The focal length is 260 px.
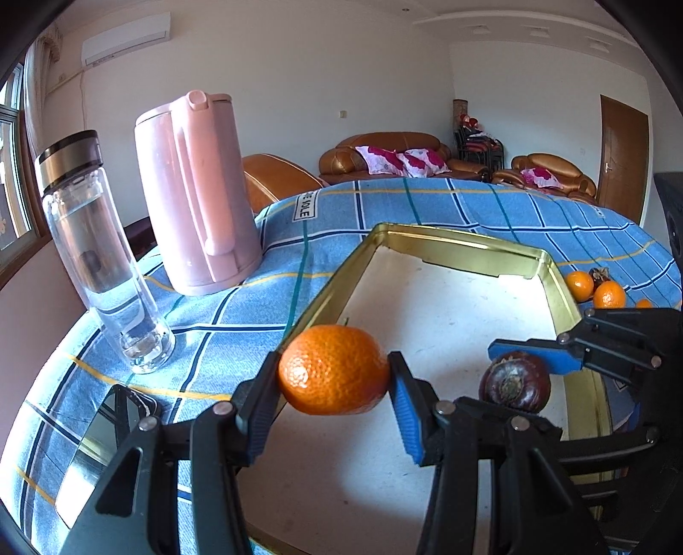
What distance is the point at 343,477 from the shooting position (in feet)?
0.375

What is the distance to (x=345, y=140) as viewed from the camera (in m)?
2.497

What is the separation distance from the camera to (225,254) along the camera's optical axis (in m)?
0.275

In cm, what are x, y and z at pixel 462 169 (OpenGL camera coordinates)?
(162.7, 155.8, -276.5)

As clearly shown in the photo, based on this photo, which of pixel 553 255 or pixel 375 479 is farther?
pixel 553 255

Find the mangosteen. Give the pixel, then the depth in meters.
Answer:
(514,381), 0.098 meters

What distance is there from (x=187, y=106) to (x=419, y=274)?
10.63 inches

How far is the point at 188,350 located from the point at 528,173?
3.691 meters

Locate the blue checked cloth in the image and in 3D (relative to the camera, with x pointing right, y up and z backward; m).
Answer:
[426,204], at (0.137, 0.129, -0.353)

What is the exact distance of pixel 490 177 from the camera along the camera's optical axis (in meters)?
2.807

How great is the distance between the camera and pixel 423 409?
0.075 meters

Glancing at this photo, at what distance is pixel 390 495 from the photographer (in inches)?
4.04

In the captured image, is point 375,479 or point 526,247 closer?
point 375,479

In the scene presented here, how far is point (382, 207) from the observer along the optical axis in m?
0.352

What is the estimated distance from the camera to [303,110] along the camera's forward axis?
2118 millimetres

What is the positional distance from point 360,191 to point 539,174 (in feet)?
11.232

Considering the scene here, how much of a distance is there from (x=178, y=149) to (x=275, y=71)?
2.520 metres

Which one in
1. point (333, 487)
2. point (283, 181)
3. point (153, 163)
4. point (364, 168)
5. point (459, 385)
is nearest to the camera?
point (333, 487)

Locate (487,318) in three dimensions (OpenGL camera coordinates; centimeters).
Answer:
(13.7, -2.3, -20.4)

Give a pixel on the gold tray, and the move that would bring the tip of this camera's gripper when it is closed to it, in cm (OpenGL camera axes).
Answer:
(461,247), offset (13.6, 8.2, -12.1)
